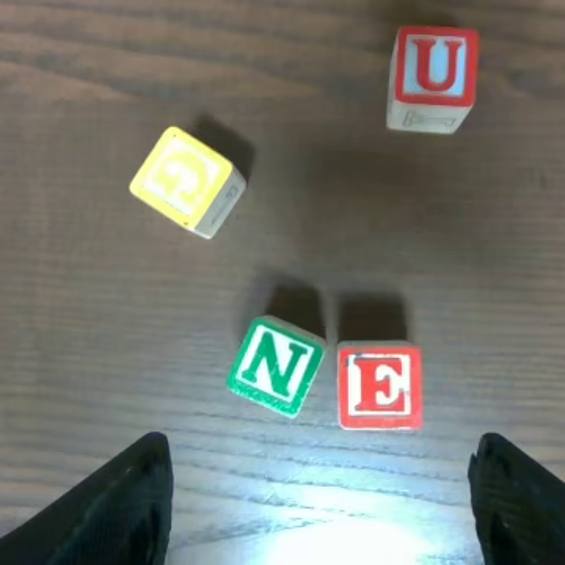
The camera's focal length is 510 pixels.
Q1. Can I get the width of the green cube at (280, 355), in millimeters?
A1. 29 mm.

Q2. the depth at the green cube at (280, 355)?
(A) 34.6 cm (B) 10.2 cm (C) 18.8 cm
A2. C

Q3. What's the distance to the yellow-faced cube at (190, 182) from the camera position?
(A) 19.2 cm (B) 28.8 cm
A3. A

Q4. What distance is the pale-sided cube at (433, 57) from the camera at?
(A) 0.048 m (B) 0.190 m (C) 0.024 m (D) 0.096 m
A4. B

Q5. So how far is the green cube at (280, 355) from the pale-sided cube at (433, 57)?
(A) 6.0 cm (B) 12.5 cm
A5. B

